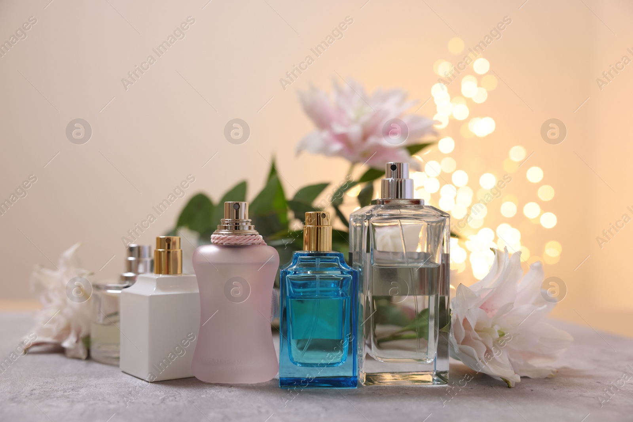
<question>What's the actual width across the pink frosted perfume bottle @ 235,303?</question>
<answer>My estimate is 42 mm.</answer>
<question>Check the length of the blue glass perfume bottle @ 318,313.</question>
<answer>It's 103 mm long.</answer>
<question>Whats the length of the perfume bottle @ 402,284</question>
<answer>It measures roughly 132 mm.</answer>
<question>So how long's the pink frosted perfume bottle @ 235,303?</question>
<answer>Approximately 108 mm.</answer>
<question>For a two-finger grasp, how wide is the white perfume bottle @ 161,318?</question>
<answer>It measures about 48 mm.</answer>
<question>What would the white perfume bottle @ 161,318 measure tip to tip?</question>
<answer>Looks like 89 mm.</answer>
<question>How wide does the blue glass perfume bottle @ 318,313 measure?</question>
<answer>Best guess: 45 mm.</answer>
<question>Does the perfume bottle @ 402,284 measure less than 30 mm from side to side?</question>
<answer>no</answer>
